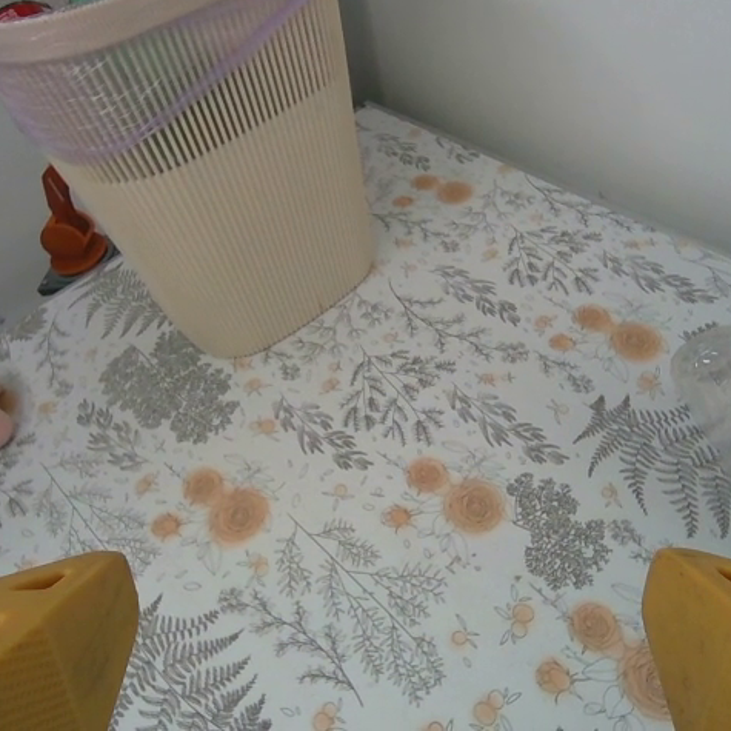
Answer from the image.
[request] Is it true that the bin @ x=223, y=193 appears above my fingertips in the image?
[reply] Yes
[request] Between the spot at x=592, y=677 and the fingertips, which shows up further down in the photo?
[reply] The spot at x=592, y=677
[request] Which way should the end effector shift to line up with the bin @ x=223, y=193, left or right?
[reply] Left
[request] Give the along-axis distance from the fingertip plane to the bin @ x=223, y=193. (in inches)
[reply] 14.3 inches
